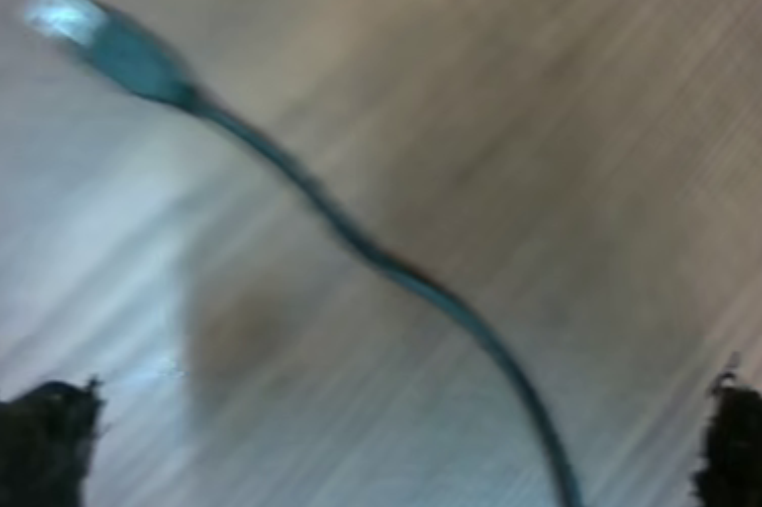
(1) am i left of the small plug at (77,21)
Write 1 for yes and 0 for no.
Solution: 0
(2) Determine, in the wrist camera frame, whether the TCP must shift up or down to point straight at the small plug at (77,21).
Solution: up
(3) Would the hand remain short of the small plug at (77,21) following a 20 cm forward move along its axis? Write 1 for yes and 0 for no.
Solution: 0
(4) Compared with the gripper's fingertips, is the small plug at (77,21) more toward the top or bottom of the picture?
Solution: top
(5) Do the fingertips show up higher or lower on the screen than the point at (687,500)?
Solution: higher
